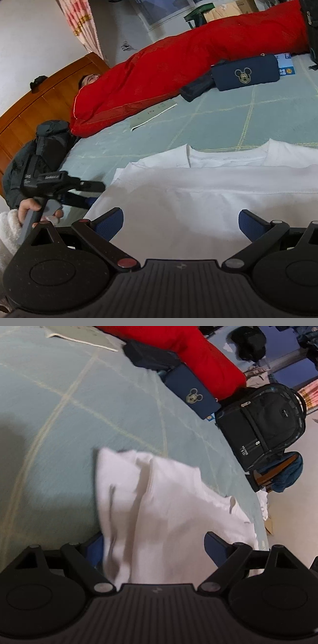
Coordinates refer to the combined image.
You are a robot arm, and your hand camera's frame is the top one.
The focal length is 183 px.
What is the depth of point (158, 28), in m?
2.033
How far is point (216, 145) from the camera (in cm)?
31.1
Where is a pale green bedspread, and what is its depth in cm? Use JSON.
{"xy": [285, 114], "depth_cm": 27.9}
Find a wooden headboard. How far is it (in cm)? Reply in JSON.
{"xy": [41, 105], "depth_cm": 100.9}
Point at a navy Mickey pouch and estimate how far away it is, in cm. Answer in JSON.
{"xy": [243, 73], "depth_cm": 43.1}
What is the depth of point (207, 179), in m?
0.235
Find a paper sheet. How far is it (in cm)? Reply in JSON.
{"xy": [153, 114], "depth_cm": 61.6}
